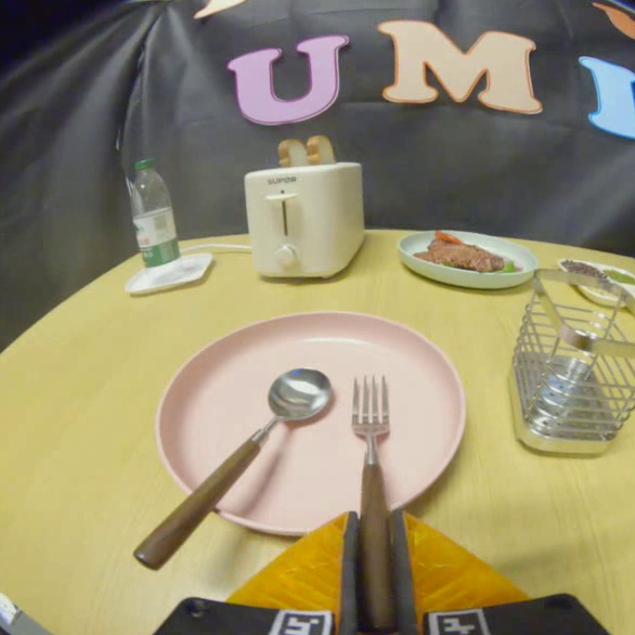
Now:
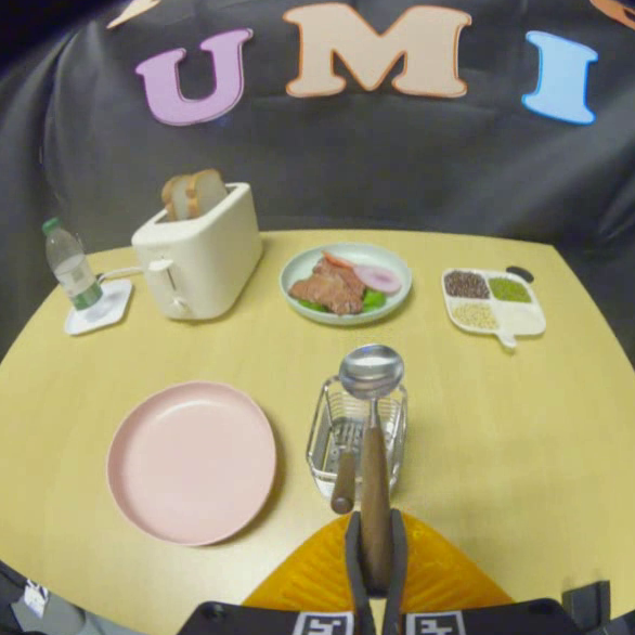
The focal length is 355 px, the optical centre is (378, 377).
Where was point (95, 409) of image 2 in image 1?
[151, 355]
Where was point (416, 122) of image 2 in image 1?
[500, 136]
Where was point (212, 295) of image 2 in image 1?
[329, 247]
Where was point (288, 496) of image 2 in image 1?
[468, 454]
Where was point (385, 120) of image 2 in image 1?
[472, 132]
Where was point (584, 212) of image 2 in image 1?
out of view
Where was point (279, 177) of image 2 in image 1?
[373, 179]
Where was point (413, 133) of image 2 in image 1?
[502, 144]
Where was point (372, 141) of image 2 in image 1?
[465, 149]
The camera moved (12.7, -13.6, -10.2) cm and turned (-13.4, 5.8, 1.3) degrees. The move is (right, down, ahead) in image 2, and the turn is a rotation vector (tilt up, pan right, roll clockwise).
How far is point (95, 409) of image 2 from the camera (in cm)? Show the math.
Same point in image 1: (151, 355)
Lens distortion: too large to triangulate
Depth by eye ≈ 36.8 cm
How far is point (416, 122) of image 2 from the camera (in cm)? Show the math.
Same point in image 1: (500, 136)
Lens distortion: too large to triangulate
Depth by eye ≈ 50.9 cm
